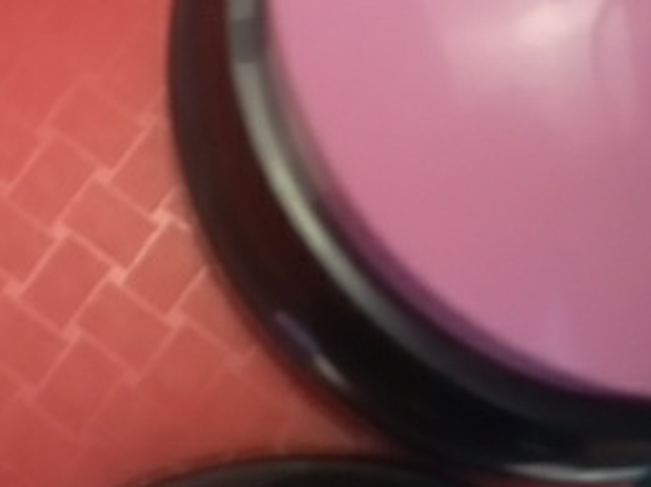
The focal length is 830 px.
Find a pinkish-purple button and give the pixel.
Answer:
(647,51)

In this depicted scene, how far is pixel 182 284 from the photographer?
10.4 cm

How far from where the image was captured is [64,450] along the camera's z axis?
3.92 inches

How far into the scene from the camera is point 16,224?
0.336 feet

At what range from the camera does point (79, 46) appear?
0.106m

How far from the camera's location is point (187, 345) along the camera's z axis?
10.3 centimetres

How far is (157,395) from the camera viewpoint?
102 millimetres

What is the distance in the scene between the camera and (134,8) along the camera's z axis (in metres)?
0.108
